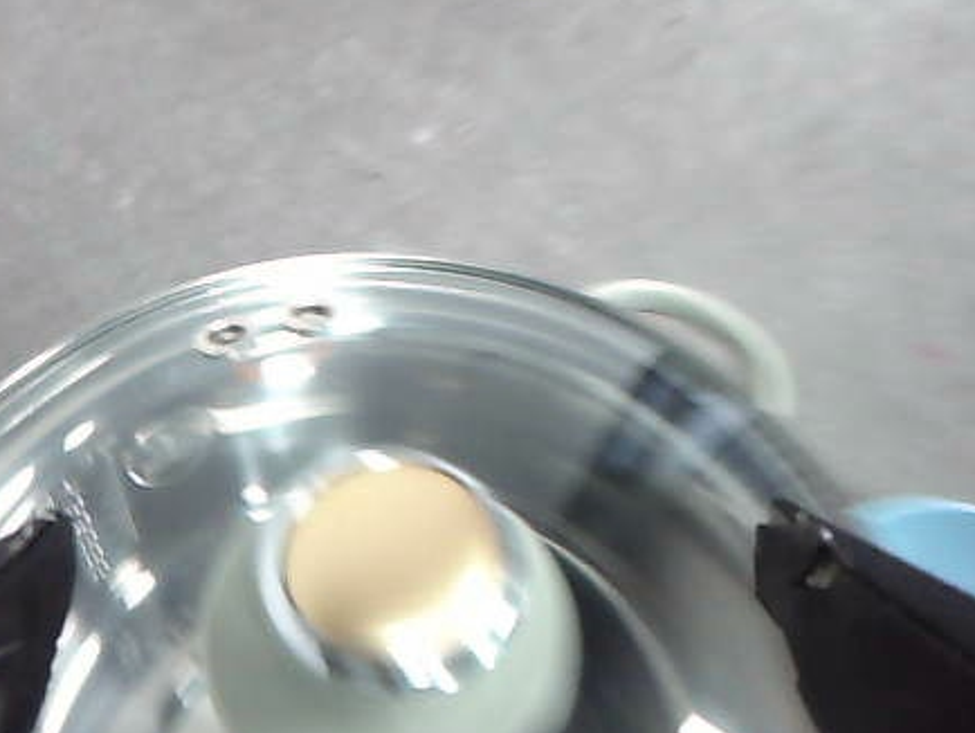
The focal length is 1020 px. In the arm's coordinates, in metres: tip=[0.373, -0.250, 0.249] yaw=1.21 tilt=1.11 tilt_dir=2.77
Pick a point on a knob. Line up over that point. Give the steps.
Knob: at (394, 635)
Where the gripper would land: (411, 728)
Offset right in the picture ~ -0.003 m
Offset up in the picture ~ 0.007 m
Picture right, in the arm's axes = (cos(yaw), sin(yaw)) = (cos(1.21), sin(1.21)) = (0.353, 0.936)
Picture up, in the arm's axes = (-sin(yaw), cos(yaw)) = (-0.936, 0.353)
Move = offset right * picture right + offset up * picture up = -0.003 * (0.353, 0.936) + 0.007 * (-0.936, 0.353) = (-0.008, 0.000) m
Target = tip + move = (0.373, -0.250) + (-0.008, 0.000) = (0.365, -0.250) m
Distance to move = sqrt((-0.008)**2 + 0.000**2) = 0.008 m
Lined up before the move (within 0.02 m)? 0.008 < 0.02, so yes
